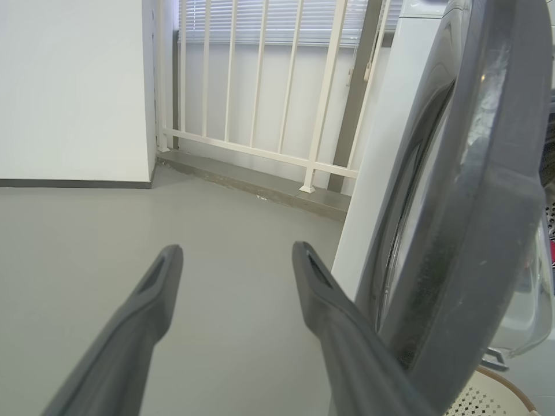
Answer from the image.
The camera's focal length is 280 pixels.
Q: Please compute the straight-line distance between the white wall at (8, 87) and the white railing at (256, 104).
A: 1.141 m
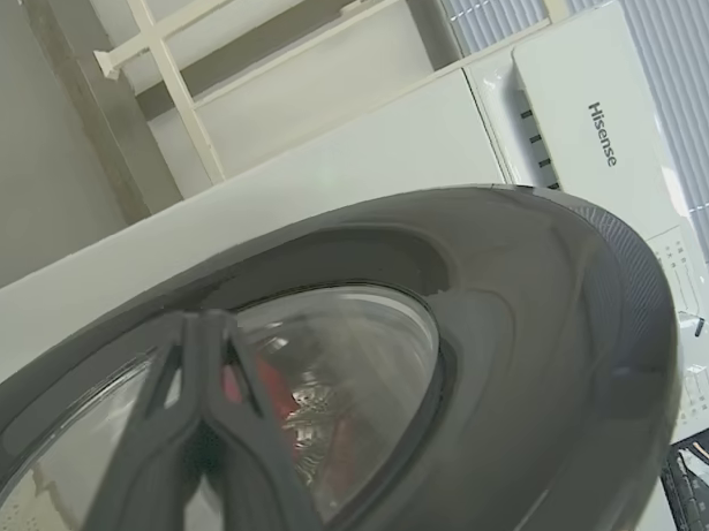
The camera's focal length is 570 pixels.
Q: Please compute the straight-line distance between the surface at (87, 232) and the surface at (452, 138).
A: 0.807 m
